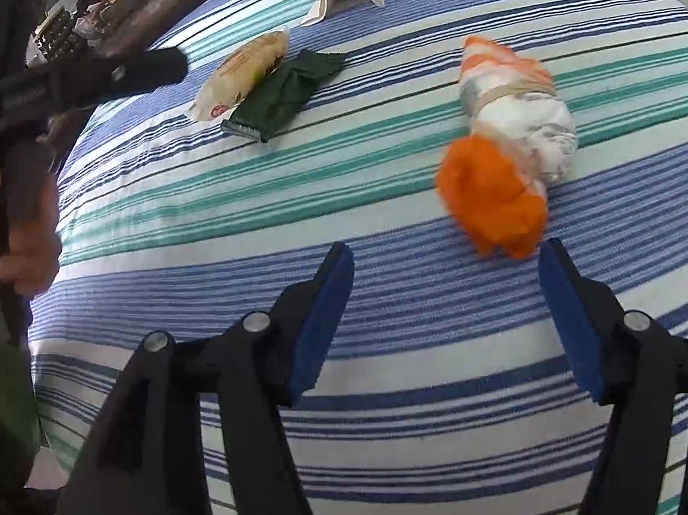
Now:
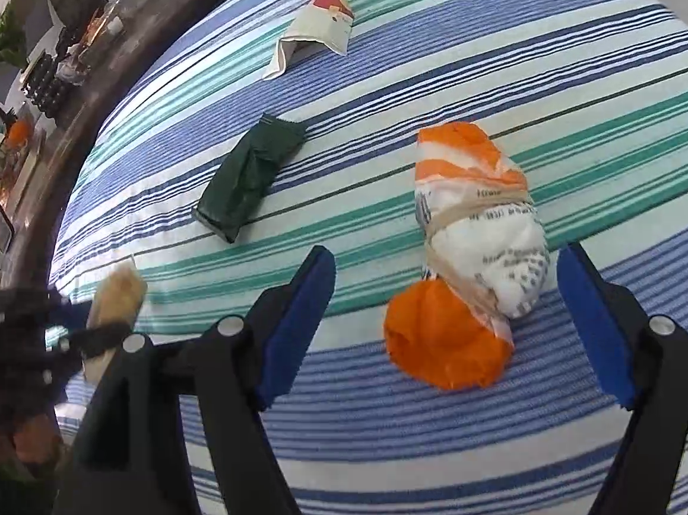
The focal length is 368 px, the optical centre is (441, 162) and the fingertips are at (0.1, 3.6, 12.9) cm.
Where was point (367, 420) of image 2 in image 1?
[396, 305]
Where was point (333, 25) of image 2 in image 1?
out of view
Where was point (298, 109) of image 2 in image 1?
[336, 46]
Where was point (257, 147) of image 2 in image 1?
[299, 67]
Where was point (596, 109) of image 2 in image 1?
[605, 53]
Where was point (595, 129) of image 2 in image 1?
[604, 66]
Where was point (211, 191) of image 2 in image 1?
[248, 103]
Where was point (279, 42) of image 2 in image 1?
out of view
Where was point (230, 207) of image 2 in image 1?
[267, 115]
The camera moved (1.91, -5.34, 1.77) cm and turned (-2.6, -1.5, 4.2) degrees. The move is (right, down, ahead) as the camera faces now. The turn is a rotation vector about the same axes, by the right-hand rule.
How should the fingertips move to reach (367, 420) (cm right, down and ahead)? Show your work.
Match in image 1: (396, 305)
Lens distortion: too large to triangulate
Depth by eye ≈ 11.8 cm
Right of the camera ≈ -3.0 cm
Down from the camera ≈ 10.3 cm
Offset = (right, down, depth) − fingertips = (-3.0, 10.3, 11.8) − (0.1, 3.6, 12.9) = (-3.1, 6.7, -1.1) cm
Between the fingers? no
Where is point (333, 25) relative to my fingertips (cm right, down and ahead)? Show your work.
Match in image 1: out of view, so can't triangulate
Depth by eye ≈ 24.1 cm
Right of the camera ≈ -7.7 cm
Down from the camera ≈ -9.8 cm
Offset = (right, down, depth) − fingertips = (-7.7, -9.8, 24.1) − (0.1, 3.6, 12.9) = (-7.8, -13.4, 11.2) cm
Between the fingers? no
